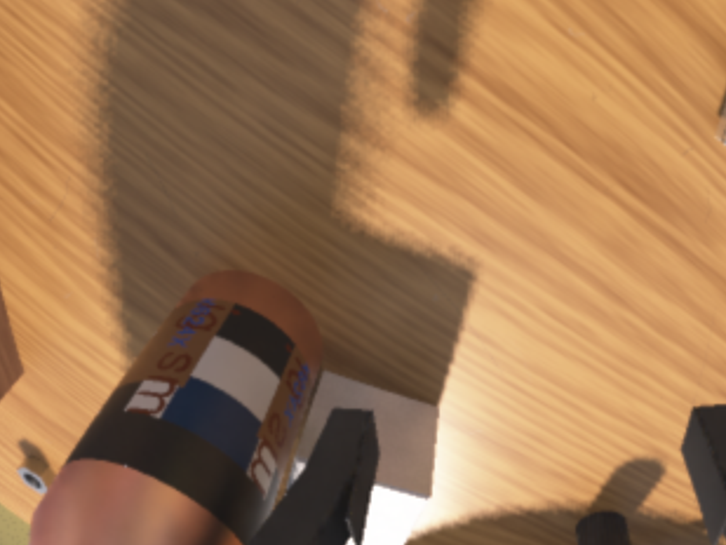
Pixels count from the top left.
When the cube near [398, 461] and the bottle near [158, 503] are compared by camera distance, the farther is the cube.
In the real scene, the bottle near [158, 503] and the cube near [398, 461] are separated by 0.07 metres, point to point.
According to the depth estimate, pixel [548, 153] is 0.13 metres from the camera.
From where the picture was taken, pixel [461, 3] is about 0.12 metres away.
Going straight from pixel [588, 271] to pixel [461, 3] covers 0.07 metres.
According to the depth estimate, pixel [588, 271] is 0.14 metres from the camera.
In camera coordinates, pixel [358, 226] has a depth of 0.15 metres.
